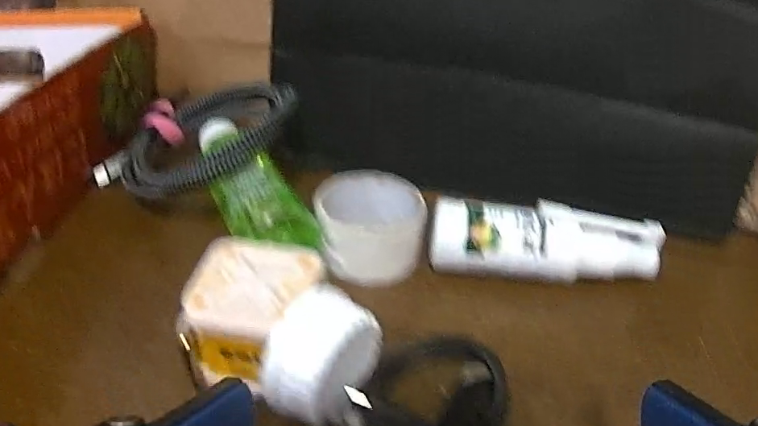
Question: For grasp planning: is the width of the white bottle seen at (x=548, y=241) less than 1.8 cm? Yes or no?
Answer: No.

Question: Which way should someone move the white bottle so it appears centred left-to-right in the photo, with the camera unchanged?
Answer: Left.

